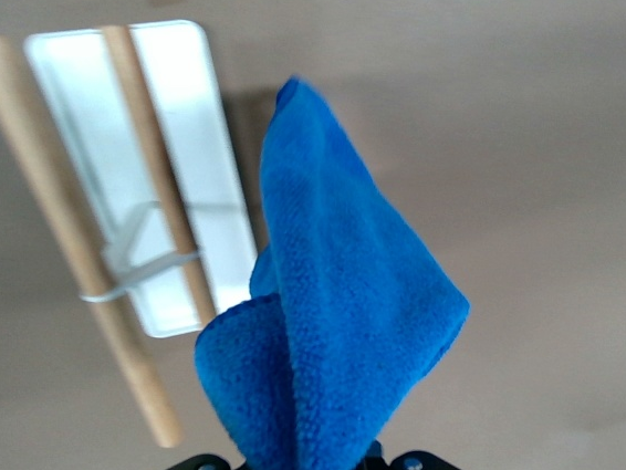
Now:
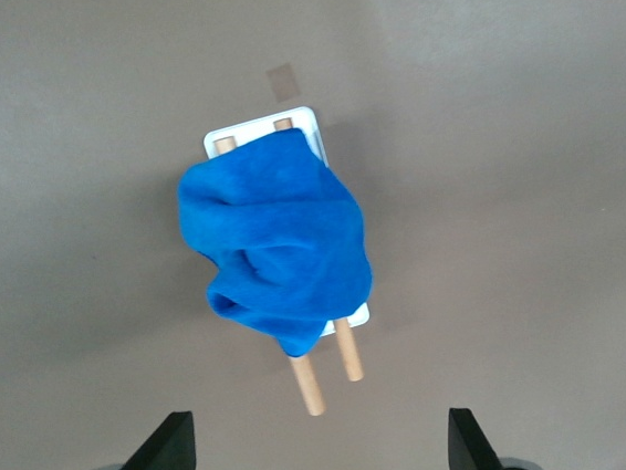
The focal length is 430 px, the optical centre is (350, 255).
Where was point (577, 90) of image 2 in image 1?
[554, 56]
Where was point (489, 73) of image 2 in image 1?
[449, 15]
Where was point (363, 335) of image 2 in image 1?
hidden
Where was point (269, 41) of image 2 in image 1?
out of view
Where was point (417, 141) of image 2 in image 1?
[346, 93]
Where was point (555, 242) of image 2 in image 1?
[500, 240]
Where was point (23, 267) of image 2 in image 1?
out of view
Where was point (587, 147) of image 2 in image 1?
[553, 131]
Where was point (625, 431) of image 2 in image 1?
[541, 439]
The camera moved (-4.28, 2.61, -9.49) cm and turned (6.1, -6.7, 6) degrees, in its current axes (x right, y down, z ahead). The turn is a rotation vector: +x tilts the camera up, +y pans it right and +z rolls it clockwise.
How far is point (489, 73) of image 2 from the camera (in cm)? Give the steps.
Match in image 1: (449, 15)
Lens distortion: small
Corrected for the turn = (449, 15) rotated by (-6.1, 6.7, -6) degrees = (474, 55)
Disparity in y = 55 - 73 = -18 px
Pixels from centre = 55 - 255 = -200 px
Depth = (focal length × move down - pixels from centre × move ahead) / disparity = (430 × 2.61 - (-200) × (-9.49)) / (-18) = (1122.3 - 1898) / (-18) = -775.7 / (-18) = 43.1 cm
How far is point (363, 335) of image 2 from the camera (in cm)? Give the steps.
Match in image 1: hidden, so can't triangulate
Depth ≈ 49.9 cm
